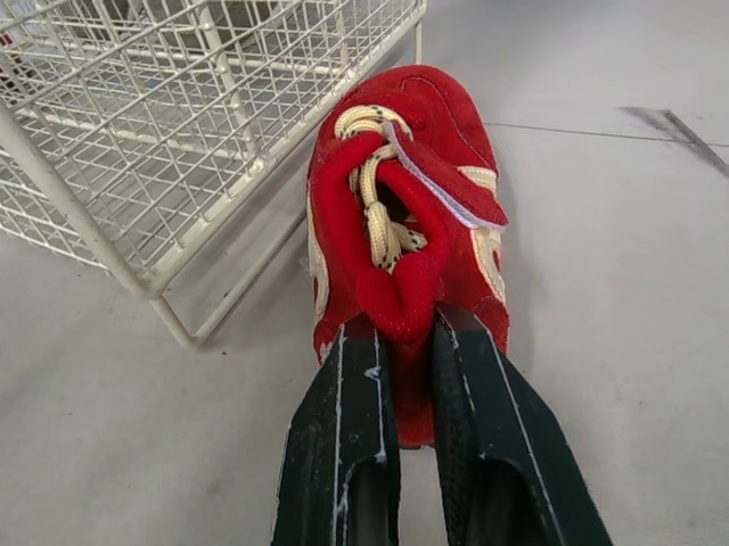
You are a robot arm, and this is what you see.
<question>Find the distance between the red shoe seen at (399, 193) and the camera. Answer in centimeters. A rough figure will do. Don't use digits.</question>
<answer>twelve centimetres</answer>
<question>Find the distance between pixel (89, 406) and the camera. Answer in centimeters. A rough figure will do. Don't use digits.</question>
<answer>fifteen centimetres</answer>
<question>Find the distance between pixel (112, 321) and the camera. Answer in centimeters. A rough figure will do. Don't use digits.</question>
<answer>seventeen centimetres</answer>
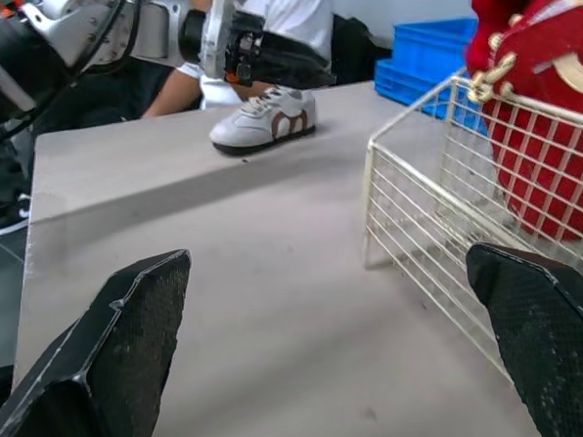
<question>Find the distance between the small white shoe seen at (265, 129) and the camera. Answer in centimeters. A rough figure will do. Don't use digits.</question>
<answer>forty-nine centimetres</answer>
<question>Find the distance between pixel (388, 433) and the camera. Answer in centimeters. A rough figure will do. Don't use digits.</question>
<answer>twenty centimetres</answer>
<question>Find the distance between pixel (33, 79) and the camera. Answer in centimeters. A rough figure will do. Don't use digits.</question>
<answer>thirty centimetres</answer>
